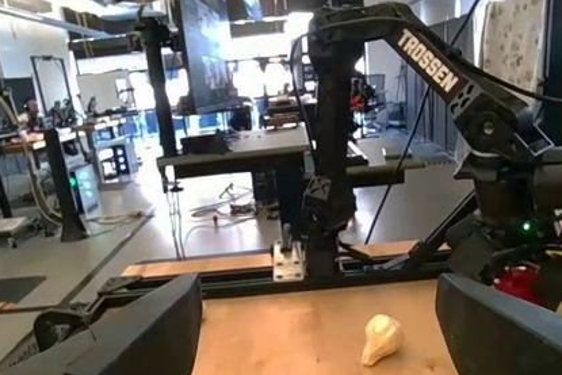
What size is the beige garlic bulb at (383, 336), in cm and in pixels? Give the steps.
Real size ≈ 5.2 cm
Opposite edges: (380, 359), (387, 315)
Size in the image = √((387 − 380)² + (359 − 315)²) = 45 px
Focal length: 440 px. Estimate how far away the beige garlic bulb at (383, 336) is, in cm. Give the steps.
Depth = focal length × real size / size in the image = 440 × 5.2 / 45 = 50.8 cm
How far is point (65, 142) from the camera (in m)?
4.30
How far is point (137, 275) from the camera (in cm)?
79.9
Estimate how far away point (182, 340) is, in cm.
9.2
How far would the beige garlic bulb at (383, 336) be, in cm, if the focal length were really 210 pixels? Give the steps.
Depth = focal length × real size / size in the image = 210 × 5.2 / 45 = 24.3 cm
